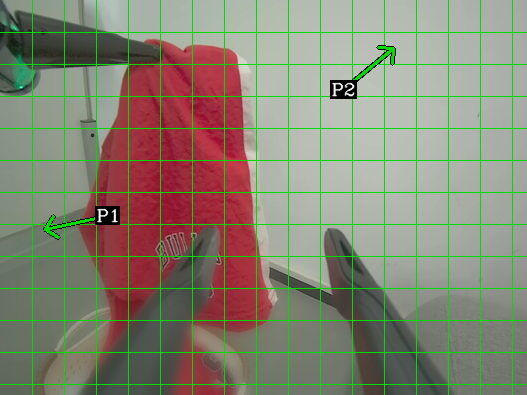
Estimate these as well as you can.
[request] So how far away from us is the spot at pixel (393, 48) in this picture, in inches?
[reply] 21.6
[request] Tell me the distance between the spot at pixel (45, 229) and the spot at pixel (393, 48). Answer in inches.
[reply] 41.6
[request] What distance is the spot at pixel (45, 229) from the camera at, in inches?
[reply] 32.5
